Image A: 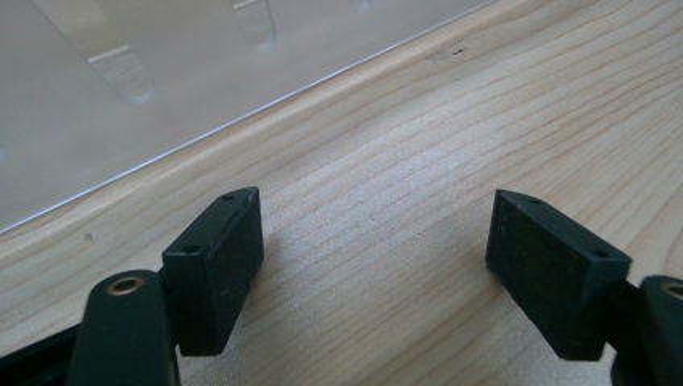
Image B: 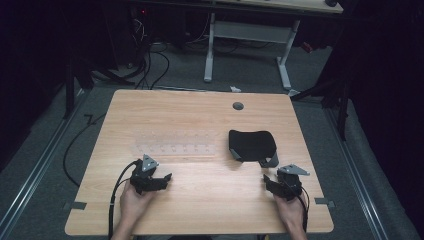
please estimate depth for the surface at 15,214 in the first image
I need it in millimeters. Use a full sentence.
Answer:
The surface at 15,214 in the first image has a depth from the camera of 108 millimetres.
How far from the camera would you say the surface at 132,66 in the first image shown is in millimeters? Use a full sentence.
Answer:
The distance from the camera to the surface at 132,66 in the first image shown is 91 millimetres.
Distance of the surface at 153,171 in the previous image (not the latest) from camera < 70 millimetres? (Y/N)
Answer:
N.
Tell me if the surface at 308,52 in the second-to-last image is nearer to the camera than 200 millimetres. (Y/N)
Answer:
Y.
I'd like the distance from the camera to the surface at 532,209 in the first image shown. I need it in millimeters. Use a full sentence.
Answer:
The camera's distance to the surface at 532,209 in the first image shown comes out to 79 millimetres.
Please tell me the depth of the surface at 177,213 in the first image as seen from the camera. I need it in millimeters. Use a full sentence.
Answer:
Looking through the camera, the surface at 177,213 in the first image is about 116 millimetres away.
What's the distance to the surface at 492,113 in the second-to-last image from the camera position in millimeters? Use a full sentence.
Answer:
Seen from the camera, the surface at 492,113 in the second-to-last image lies at a depth of 135 millimetres.
